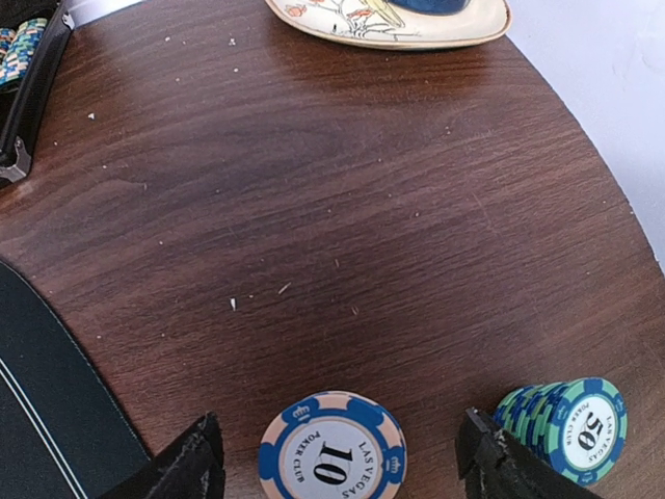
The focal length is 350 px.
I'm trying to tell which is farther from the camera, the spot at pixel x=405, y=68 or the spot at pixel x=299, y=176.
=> the spot at pixel x=405, y=68
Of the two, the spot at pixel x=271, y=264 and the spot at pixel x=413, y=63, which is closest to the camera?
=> the spot at pixel x=271, y=264
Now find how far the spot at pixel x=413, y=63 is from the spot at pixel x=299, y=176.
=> ~4.7 in
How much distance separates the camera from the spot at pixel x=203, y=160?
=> ~6.9 in
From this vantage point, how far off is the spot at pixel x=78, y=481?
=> ~4.3 in
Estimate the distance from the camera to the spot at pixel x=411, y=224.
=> ~6.5 in
